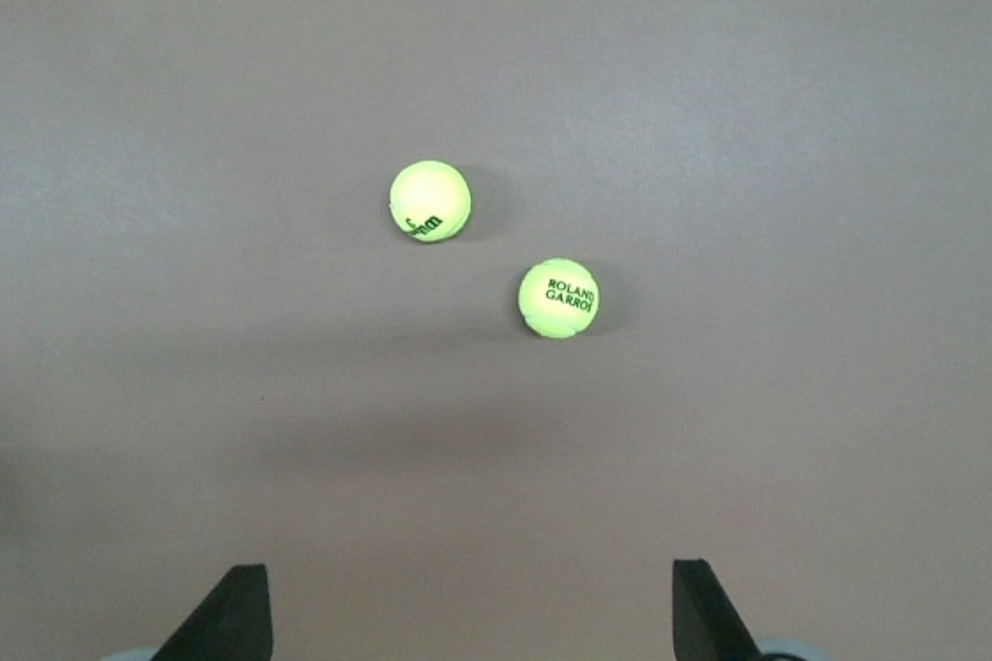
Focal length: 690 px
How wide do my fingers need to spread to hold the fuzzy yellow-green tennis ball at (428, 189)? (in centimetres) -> Best guess: 6.5 cm.
